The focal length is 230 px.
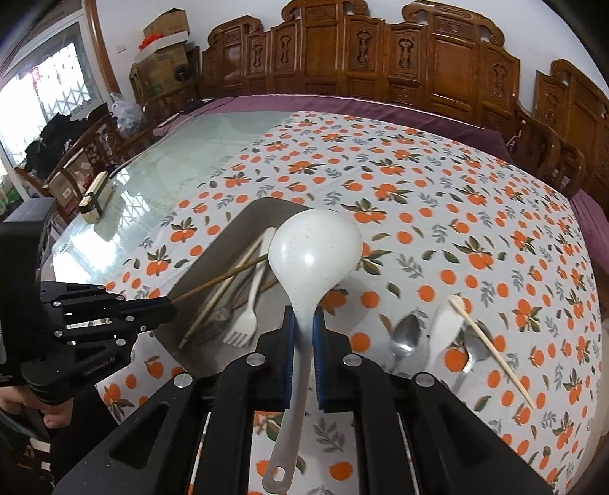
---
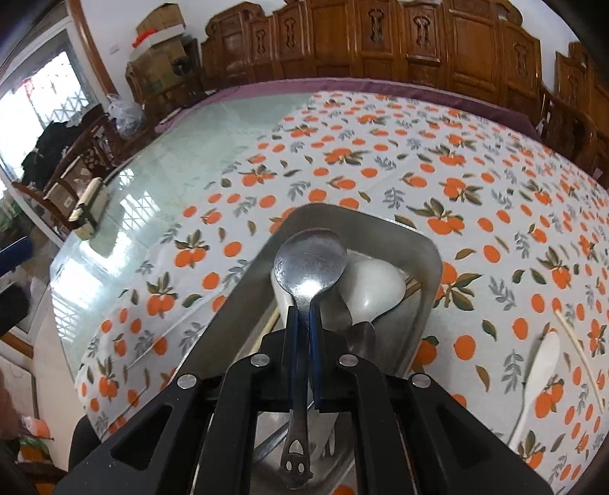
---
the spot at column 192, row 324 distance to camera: 20.6 cm
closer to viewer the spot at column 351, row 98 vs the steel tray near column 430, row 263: The steel tray near column 430, row 263
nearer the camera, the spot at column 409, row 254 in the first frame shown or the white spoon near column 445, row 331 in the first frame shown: The white spoon near column 445, row 331 in the first frame shown
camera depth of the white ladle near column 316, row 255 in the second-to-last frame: 12.4 cm
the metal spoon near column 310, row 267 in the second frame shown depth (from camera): 13.4 cm
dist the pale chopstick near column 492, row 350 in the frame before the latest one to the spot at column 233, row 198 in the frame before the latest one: 43.1 cm
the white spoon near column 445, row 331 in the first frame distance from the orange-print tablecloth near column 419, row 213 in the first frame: 18.1 cm
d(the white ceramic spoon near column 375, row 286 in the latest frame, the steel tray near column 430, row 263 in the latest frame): 4.5 cm
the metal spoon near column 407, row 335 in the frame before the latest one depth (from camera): 20.3 cm
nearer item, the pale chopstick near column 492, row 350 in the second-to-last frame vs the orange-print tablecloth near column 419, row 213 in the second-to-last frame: The pale chopstick
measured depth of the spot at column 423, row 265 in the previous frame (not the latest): 26.0 cm
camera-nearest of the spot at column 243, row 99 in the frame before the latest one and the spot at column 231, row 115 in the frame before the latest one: The spot at column 231, row 115 in the frame before the latest one
